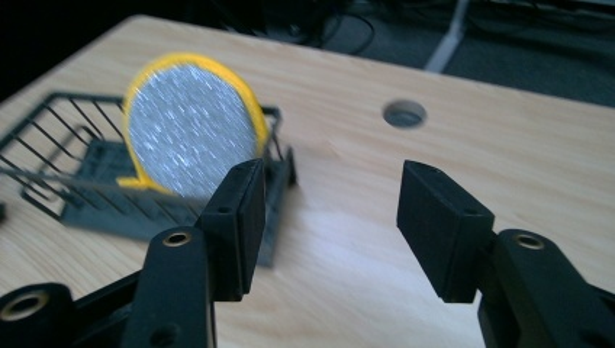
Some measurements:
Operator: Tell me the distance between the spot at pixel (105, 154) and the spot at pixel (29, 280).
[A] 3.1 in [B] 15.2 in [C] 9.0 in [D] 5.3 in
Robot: [D]
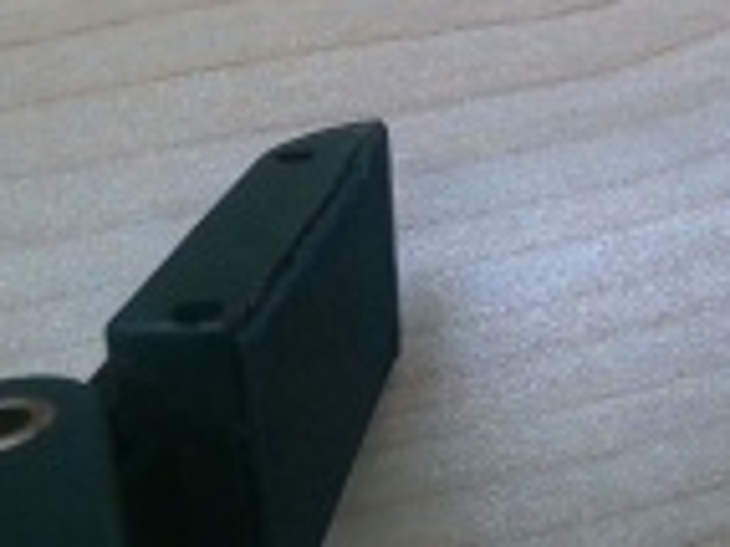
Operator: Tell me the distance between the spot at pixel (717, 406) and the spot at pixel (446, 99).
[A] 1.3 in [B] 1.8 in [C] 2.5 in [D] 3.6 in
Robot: [B]
